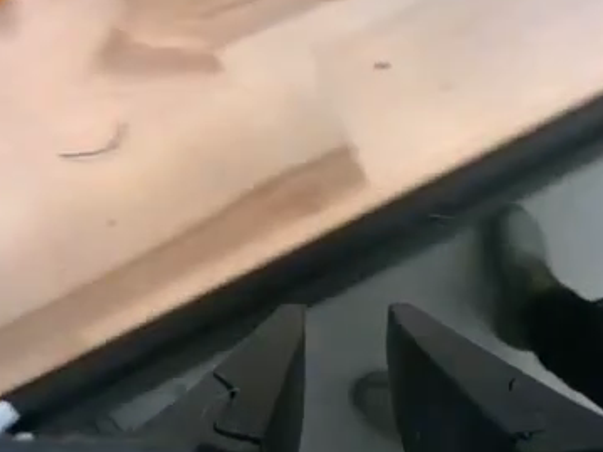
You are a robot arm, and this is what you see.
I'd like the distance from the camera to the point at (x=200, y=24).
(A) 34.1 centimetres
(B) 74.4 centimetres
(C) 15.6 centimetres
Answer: (C) 15.6 centimetres
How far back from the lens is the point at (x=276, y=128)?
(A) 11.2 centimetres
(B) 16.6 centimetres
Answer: (B) 16.6 centimetres
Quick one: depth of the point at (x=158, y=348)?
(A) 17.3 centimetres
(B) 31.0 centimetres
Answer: (A) 17.3 centimetres
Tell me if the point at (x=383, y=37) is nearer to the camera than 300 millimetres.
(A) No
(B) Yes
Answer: (B) Yes
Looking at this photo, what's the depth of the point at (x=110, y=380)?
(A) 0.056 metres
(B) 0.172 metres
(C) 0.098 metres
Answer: (B) 0.172 metres
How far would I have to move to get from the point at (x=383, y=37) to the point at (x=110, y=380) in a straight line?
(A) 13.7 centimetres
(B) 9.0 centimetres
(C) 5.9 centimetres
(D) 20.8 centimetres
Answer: (A) 13.7 centimetres
